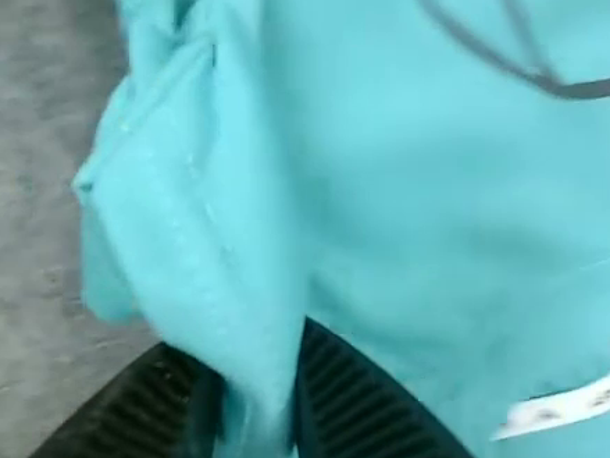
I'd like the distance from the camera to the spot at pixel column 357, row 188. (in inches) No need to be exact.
6
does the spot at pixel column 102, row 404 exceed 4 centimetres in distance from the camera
Yes
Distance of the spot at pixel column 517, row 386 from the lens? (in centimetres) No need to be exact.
18
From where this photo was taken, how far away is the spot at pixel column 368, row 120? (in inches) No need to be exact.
6
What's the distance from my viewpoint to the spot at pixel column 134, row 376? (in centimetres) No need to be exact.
10
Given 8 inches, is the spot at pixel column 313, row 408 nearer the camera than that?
Yes
